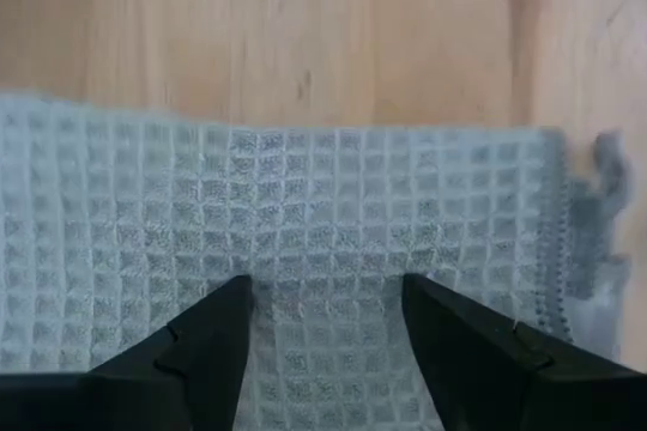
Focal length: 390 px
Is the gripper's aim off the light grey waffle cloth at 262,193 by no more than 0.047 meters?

Yes

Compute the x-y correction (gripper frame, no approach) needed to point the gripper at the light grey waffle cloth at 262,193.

0.017 meters to the left; 0.025 meters up

